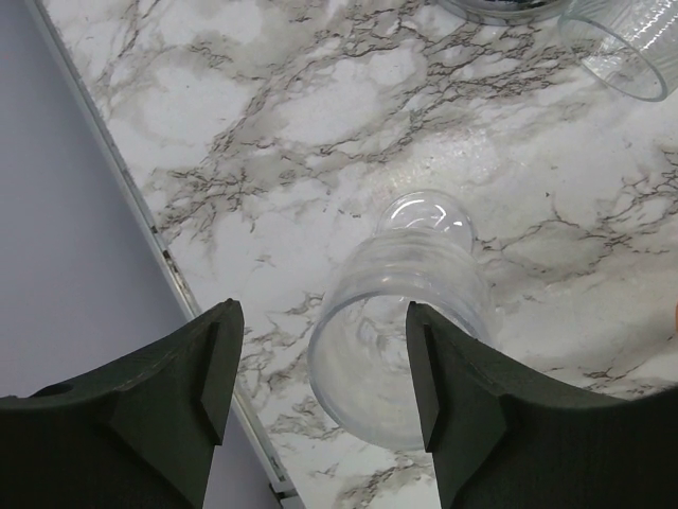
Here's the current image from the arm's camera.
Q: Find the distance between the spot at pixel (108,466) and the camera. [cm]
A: About 6.5 centimeters.
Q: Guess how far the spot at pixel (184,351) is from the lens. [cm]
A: The depth is 9.6 centimeters.
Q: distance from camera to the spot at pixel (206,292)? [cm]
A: The camera is 37.7 centimeters from the spot at pixel (206,292).
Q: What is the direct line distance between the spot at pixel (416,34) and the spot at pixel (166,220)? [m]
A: Straight line: 0.258 meters.
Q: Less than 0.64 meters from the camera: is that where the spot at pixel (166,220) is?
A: yes
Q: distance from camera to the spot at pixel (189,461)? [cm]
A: About 9.7 centimeters.
